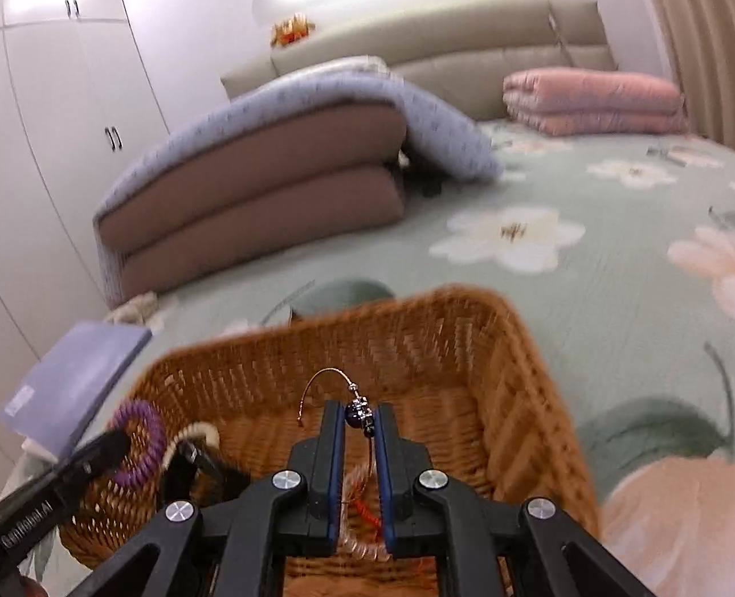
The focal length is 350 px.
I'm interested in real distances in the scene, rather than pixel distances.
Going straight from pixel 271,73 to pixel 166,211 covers 1202 millimetres.
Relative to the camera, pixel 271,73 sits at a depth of 1352 millimetres.
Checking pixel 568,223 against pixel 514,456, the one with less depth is pixel 514,456.
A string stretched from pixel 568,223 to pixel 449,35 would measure 1340 millimetres.
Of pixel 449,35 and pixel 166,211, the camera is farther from pixel 449,35.
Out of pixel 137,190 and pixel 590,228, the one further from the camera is pixel 137,190.
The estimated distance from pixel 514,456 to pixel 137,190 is 704 millimetres.
